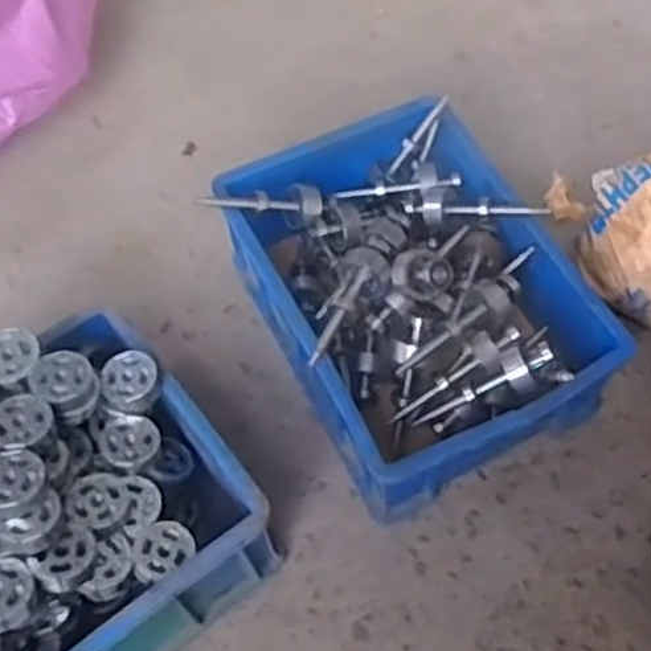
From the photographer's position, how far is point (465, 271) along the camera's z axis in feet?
3.06

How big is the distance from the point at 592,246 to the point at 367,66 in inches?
18.74

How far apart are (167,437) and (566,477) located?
1.364 feet

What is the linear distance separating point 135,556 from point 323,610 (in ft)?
0.66

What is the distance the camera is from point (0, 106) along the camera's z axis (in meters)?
1.07

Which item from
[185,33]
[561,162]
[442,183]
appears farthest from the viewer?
[185,33]

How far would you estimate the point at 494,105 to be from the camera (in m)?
1.20

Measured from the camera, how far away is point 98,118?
1.20 m

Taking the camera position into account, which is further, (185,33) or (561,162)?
(185,33)

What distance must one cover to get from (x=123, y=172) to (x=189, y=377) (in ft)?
1.07

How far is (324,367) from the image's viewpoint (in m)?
0.82

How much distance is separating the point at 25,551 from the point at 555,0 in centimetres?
107.6

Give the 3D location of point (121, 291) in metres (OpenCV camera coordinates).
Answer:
(-0.242, -0.042, 1.067)

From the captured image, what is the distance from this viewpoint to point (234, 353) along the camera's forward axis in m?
1.01

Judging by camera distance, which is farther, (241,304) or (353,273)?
(241,304)

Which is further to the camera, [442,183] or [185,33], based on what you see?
[185,33]

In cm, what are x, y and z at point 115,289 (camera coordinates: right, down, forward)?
(-24.9, -4.5, 107.0)

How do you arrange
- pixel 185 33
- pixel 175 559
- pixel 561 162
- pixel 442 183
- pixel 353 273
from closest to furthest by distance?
pixel 175 559 < pixel 353 273 < pixel 442 183 < pixel 561 162 < pixel 185 33

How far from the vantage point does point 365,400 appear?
3.079 feet

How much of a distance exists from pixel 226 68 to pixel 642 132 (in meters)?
0.59

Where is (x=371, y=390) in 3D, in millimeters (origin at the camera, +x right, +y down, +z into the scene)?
(53, 71, 941)

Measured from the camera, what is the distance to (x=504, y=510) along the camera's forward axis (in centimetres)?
89.1

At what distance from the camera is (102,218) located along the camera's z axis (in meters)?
1.13
